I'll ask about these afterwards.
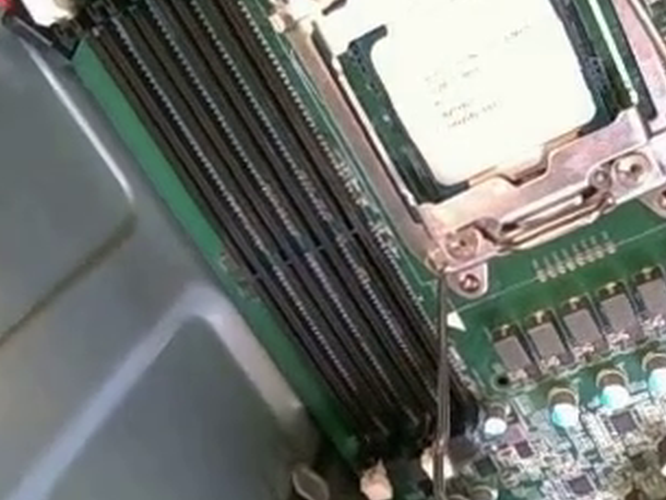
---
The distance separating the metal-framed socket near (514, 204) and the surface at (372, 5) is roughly 0.056 meters.
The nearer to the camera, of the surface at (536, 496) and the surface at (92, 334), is the surface at (92, 334).
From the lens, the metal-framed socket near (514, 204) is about 0.208 meters away.
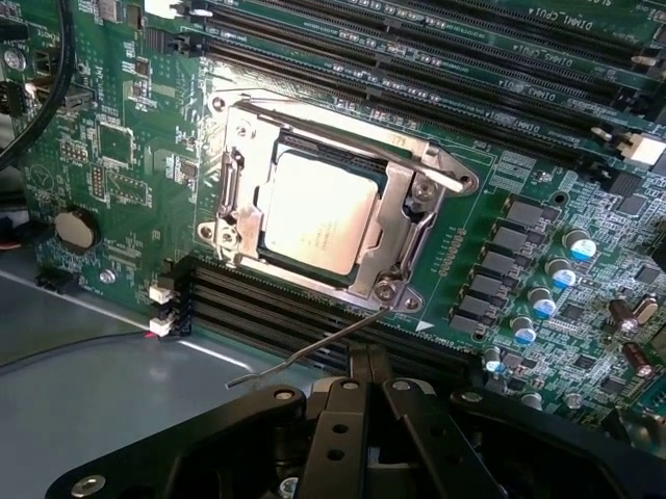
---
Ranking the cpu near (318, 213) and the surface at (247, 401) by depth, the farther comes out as the cpu near (318, 213).
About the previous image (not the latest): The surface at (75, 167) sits 0.219 meters from the camera.
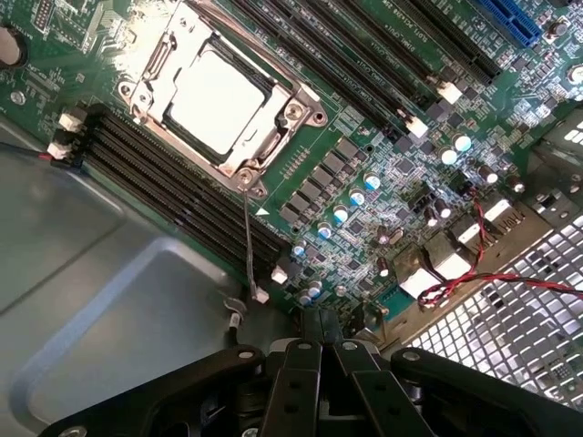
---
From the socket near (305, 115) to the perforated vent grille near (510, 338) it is 0.142 meters.
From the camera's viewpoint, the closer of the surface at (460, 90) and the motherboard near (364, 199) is the surface at (460, 90).
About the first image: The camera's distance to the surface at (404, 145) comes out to 0.216 meters.
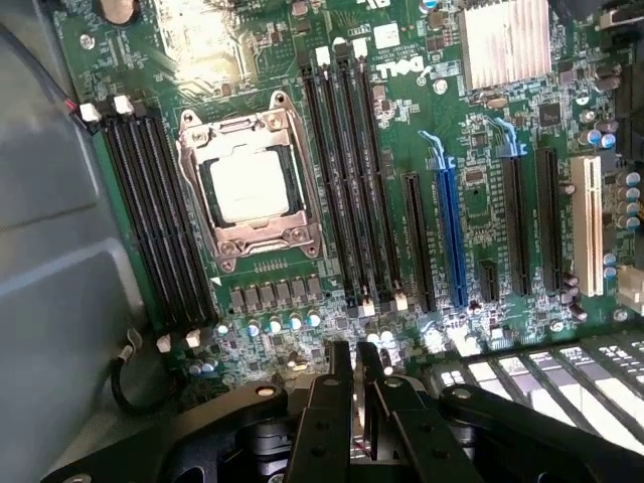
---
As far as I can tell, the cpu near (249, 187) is 0.238 meters from the camera.
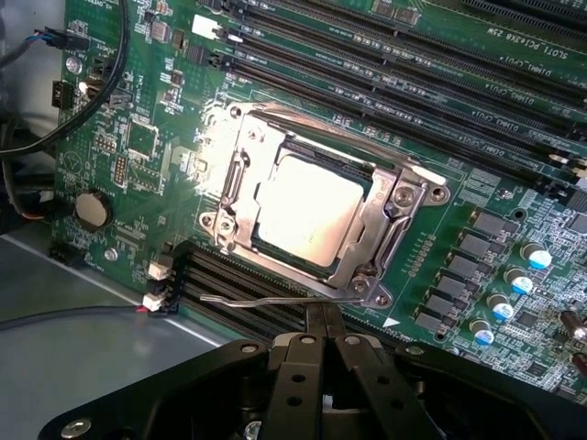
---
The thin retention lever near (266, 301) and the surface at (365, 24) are 0.132 meters apart.
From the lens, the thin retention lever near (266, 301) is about 0.186 meters away.
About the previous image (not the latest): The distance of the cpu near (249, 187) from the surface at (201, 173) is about 0.031 meters.
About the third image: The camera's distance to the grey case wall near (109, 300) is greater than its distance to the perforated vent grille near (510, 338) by 0.027 meters.
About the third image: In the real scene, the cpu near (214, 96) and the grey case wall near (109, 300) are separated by 0.118 meters, point to point.
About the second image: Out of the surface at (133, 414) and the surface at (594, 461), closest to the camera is the surface at (594, 461).
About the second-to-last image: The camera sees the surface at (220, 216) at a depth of 0.248 meters.
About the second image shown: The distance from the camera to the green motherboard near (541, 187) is 0.140 meters.
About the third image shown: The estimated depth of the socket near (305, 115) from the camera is 0.189 meters.
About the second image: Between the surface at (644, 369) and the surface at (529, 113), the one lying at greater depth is the surface at (644, 369).
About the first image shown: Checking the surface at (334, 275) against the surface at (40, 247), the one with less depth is the surface at (40, 247).
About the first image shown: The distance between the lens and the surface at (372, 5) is 0.200 meters.
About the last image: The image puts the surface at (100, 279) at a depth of 0.214 meters.
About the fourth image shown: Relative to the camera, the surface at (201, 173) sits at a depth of 0.240 meters.
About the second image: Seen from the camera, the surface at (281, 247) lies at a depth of 0.168 meters.
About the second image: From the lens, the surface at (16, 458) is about 0.148 meters away.
